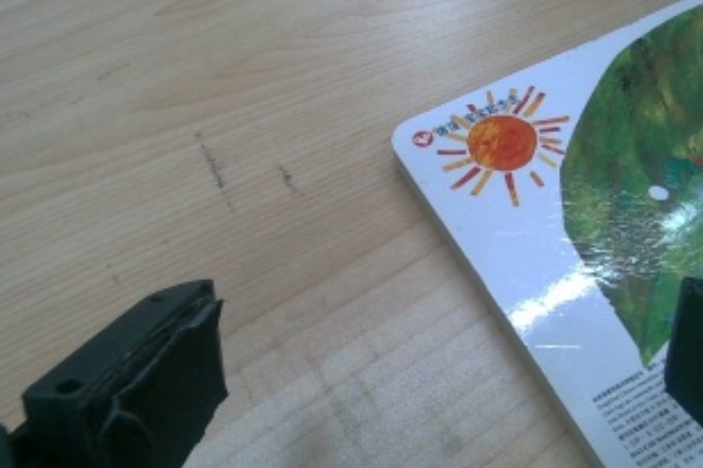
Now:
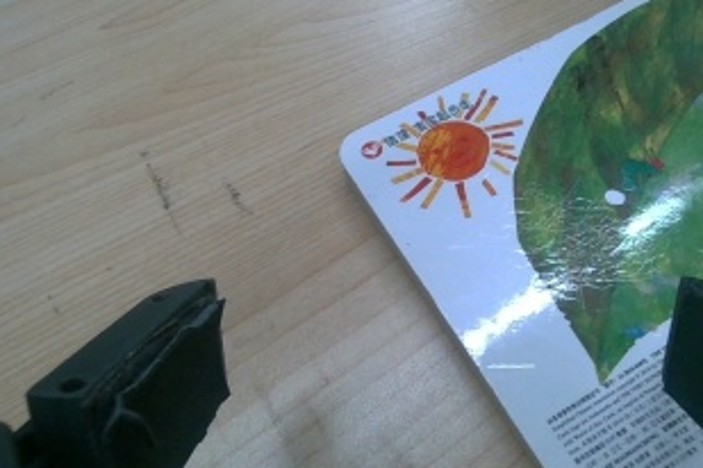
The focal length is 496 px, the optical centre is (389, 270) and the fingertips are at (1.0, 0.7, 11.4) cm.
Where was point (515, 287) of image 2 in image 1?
[561, 273]
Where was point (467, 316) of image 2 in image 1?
[515, 299]
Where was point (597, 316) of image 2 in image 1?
[640, 304]
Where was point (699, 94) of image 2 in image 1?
out of view
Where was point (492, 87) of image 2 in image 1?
[540, 84]
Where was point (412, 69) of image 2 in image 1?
[459, 64]
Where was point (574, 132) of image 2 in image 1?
[619, 130]
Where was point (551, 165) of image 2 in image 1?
[596, 160]
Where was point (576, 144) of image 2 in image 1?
[621, 141]
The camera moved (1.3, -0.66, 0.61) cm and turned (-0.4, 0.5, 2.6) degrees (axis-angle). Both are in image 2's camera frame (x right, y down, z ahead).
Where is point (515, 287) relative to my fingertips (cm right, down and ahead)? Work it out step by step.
Same point in image 1: (561, 273)
Lens distortion: small
Without the rotation = (561, 273) rotated by (0.4, -0.5, -2.6) degrees = (556, 262)
Disparity in x = 556 - 515 = 41 px
Pixels from centre = 556 - 389 = 167 px
Depth = (focal length * move right - pixels from centre * move ahead) / disparity = (496 * 1.3 - 167 * 0.61) / 41 = (644.8 - 101.87) / 41 = 542.93 / 41 = 13.2 cm
Right of the camera = (x - centre x) * depth / focal length = (515 - 389) * 13.2 / 496 = 3.4 cm
Down from the camera = (y - centre y) * depth / focal length = (287 - 270) * 13.2 / 496 = 0.5 cm
From the fingertips = (right, down, depth) - fingertips = (3.4, 0.5, 13.2) - (1.0, 0.7, 11.4) = (2.4, -0.2, 1.8) cm
Would the fingertips close on that exact spot? no
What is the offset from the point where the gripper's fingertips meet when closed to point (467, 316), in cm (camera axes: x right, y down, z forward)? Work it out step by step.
Same point in image 1: (515, 299)
Lens distortion: small
Without the rotation = (515, 299) rotated by (0.4, -0.5, -2.6) degrees = (511, 290)
Disparity in x = 511 - 467 = 44 px
Pixels from centre = 511 - 389 = 122 px
Depth = (focal length * move right - pixels from centre * move ahead) / disparity = (496 * 1.3 - 122 * 0.61) / 44 = (644.8 - 74.42) / 44 = 570.38 / 44 = 13.0 cm
Right of the camera = (x - centre x) * depth / focal length = (467 - 389) * 13.0 / 496 = 2.0 cm
Down from the camera = (y - centre y) * depth / focal length = (316 - 270) * 13.0 / 496 = 1.2 cm
From the fingertips = (right, down, depth) - fingertips = (2.0, 1.2, 13.0) - (1.0, 0.7, 11.4) = (1.0, 0.5, 1.6) cm
Would the fingertips close on that exact spot? maybe
